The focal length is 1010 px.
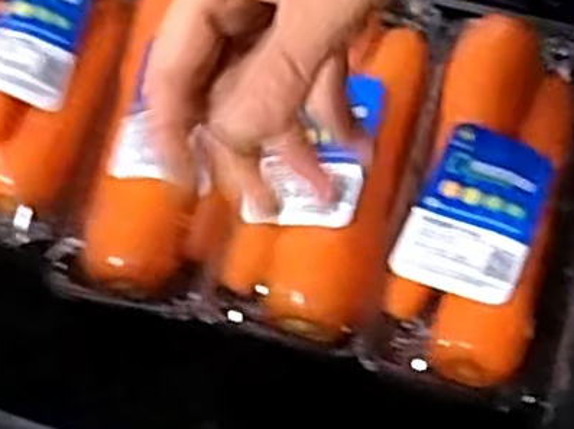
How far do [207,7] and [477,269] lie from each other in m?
0.247

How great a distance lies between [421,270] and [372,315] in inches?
1.33

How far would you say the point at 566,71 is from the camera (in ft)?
1.959

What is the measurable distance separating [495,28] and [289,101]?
1.042 ft

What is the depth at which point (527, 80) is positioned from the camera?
0.569 metres

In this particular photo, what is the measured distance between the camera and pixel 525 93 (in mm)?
569

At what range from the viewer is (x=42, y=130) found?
578 mm

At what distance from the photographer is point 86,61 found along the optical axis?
1.963 ft

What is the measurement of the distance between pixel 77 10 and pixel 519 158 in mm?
273

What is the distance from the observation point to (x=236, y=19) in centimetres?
30.8

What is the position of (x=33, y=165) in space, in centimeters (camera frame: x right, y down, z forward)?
(-14.2, -2.8, 57.2)

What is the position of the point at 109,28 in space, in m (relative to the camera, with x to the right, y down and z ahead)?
(-0.107, -0.112, 0.607)

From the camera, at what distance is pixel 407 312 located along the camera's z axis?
0.518 m

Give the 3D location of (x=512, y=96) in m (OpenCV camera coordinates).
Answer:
(0.129, -0.068, 0.568)

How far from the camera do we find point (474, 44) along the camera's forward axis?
22.37 inches

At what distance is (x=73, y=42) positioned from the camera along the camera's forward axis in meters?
0.595
